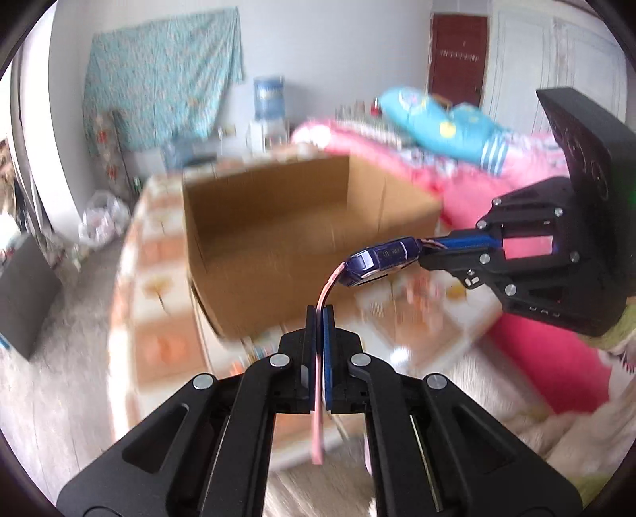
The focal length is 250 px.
Q1. What distance is the patterned cloth at pixel (158, 286) from the camera at, in mm?
A1. 299mm

Q2. Work out whether the open cardboard box at pixel (278, 222) or the watch at pixel (377, 260) is the more distant one.
A2. the open cardboard box

Q3. How much distance separates the camera from the blue pillow at pixel (441, 123), in mm?
A3. 658mm

